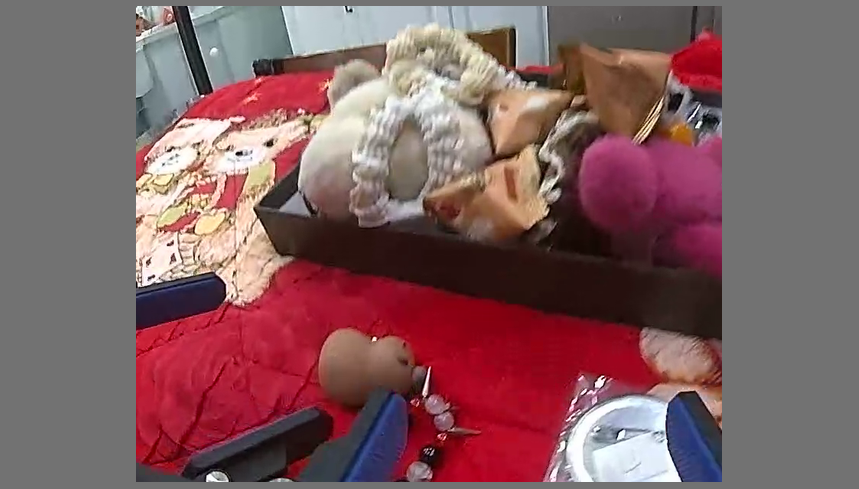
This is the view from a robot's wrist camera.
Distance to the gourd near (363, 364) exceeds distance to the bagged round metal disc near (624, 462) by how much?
1.7in

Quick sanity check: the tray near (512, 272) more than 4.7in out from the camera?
yep

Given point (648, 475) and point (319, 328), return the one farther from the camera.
point (319, 328)

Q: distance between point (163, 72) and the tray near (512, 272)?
110.6in

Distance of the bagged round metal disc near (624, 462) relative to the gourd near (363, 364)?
4.4in

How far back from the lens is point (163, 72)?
89.9in

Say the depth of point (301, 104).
19.9in

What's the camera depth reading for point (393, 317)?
9.5in

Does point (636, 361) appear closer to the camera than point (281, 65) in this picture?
yep

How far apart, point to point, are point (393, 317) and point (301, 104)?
13.9in

